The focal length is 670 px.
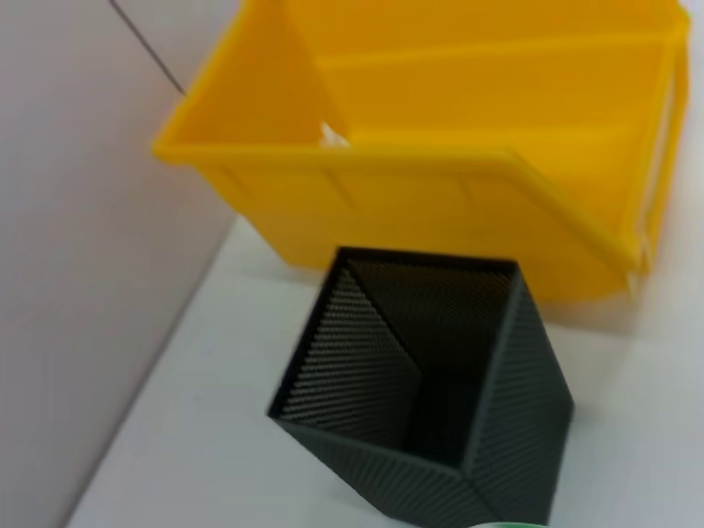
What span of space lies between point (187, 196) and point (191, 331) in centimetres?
8.7

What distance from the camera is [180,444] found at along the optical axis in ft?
1.241

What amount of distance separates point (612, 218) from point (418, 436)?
5.77 inches

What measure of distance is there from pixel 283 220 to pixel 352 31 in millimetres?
120

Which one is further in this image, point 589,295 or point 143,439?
point 143,439

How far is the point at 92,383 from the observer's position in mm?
387

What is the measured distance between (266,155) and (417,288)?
92 mm

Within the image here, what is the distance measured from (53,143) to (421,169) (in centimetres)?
20.5

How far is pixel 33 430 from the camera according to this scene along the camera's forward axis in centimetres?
35.8

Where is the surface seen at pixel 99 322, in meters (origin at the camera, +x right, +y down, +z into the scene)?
(-0.140, 0.032, 0.386)

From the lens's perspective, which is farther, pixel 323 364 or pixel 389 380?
pixel 389 380

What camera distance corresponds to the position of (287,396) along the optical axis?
0.237 m

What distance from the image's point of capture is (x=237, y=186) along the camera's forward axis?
0.341 meters

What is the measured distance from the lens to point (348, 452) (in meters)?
0.225

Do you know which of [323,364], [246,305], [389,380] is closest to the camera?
[323,364]

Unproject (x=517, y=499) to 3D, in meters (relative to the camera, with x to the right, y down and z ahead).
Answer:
(0.061, 0.082, 0.237)

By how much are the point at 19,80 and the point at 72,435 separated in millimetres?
192

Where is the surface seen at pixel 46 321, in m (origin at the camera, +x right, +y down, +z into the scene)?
(-0.158, 0.029, 0.359)

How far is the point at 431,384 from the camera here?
329 millimetres

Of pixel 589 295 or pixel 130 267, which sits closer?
pixel 589 295

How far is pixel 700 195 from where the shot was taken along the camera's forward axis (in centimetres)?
32.9

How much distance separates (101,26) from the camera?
37.0 centimetres

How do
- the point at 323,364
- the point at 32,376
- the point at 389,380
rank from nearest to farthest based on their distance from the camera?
1. the point at 323,364
2. the point at 389,380
3. the point at 32,376
